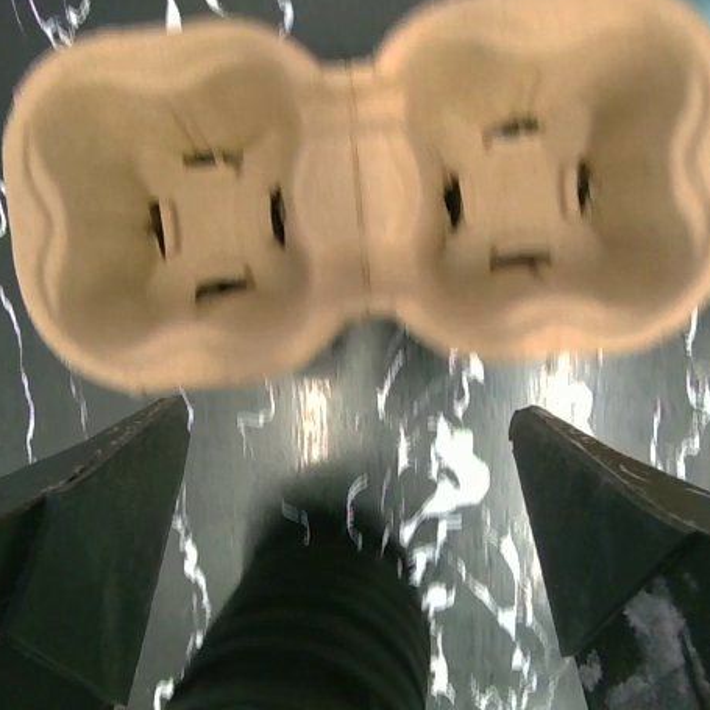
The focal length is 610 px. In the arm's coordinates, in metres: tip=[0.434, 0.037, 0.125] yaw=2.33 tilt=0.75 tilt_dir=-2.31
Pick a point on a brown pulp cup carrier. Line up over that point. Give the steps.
Brown pulp cup carrier: at (509, 183)
Where the gripper would land: (374, 355)
Gap right in the image ≈ 0.049 m
Gap up in the image ≈ 0.068 m
Image right, in the arm's axes = (cos(yaw), sin(yaw)) = (cos(2.33), sin(2.33)) = (-0.688, 0.725)
Image up, in the arm's axes = (-sin(yaw), cos(yaw)) = (-0.725, -0.688)
Move = gap right × image right + gap up × image up = 0.049 × (-0.688, 0.725) + 0.068 × (-0.725, -0.688) = (-0.083, -0.011) m
Goal = tip + move = (0.434, 0.037) + (-0.083, -0.011) = (0.351, 0.026) m
Length of the move = √((-0.083)² + (-0.011)²) = 0.084 m
Already lined up (within 0.02 m)? 0.084 ≥ 0.02, so no
